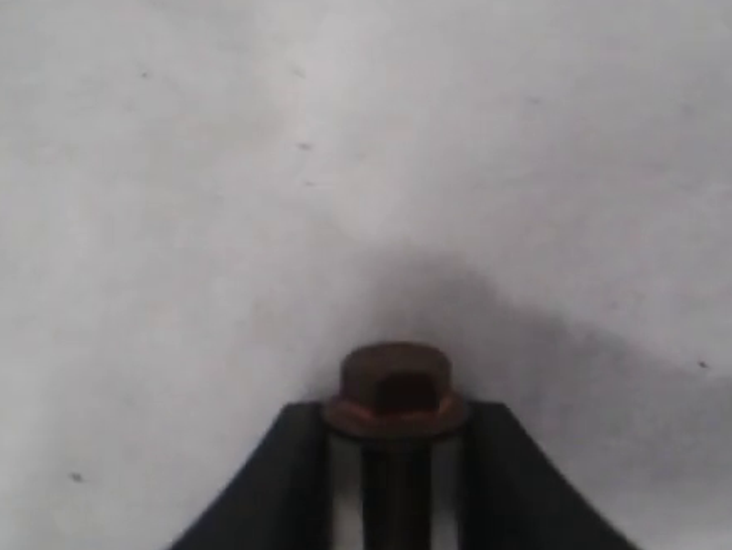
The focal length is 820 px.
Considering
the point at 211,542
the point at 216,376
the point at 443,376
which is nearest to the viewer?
the point at 211,542

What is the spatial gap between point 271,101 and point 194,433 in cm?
5.4

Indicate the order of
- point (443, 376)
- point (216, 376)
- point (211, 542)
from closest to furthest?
1. point (211, 542)
2. point (443, 376)
3. point (216, 376)

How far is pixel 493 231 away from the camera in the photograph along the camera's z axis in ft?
0.42

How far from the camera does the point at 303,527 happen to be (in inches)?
3.54

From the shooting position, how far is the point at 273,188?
128 mm

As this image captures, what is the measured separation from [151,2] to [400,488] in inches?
3.17

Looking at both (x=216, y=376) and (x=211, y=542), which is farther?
(x=216, y=376)

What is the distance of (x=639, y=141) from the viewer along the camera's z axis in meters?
0.12

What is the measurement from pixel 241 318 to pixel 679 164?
7.2cm

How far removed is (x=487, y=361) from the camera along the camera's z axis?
0.423ft

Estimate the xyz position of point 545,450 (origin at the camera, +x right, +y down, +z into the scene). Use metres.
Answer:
(0.028, 0.027, 0.130)

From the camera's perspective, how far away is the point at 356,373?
0.365ft

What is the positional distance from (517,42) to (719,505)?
78 millimetres

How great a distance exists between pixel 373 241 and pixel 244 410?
0.110 feet

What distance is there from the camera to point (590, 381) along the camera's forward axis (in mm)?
129

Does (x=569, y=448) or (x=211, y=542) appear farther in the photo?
(x=569, y=448)

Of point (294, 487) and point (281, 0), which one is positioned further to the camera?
point (281, 0)

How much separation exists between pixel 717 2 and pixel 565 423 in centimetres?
6.8

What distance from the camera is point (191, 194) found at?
0.13 metres

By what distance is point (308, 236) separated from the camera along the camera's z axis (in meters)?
0.13

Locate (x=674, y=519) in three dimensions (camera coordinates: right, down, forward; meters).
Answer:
(0.048, 0.038, 0.130)

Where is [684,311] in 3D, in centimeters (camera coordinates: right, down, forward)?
(4.9, 0.6, 12.7)
